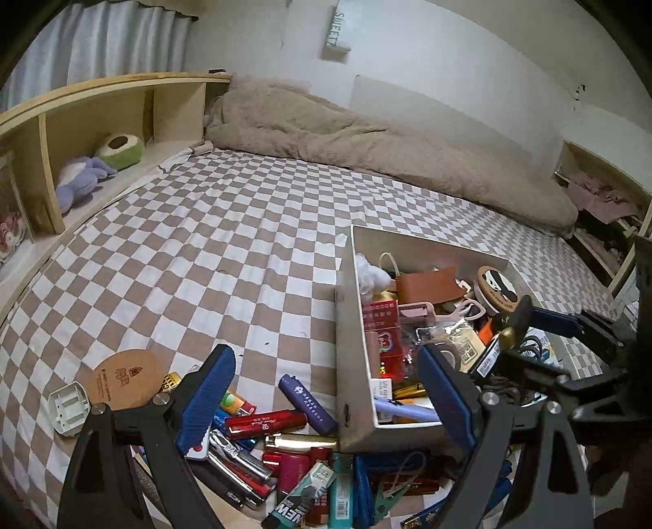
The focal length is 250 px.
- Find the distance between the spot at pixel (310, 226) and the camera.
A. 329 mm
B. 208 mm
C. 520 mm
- C.
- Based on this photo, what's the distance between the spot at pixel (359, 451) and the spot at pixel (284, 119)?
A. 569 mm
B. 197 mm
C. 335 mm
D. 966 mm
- D.
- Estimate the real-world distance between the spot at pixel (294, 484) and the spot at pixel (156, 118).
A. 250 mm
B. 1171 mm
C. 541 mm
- B.
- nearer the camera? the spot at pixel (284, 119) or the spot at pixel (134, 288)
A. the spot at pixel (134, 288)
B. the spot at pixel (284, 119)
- A.
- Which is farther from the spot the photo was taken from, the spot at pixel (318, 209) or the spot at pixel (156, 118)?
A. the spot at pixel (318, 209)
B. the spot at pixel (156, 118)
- B.
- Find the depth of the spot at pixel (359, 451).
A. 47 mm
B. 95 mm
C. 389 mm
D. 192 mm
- D.
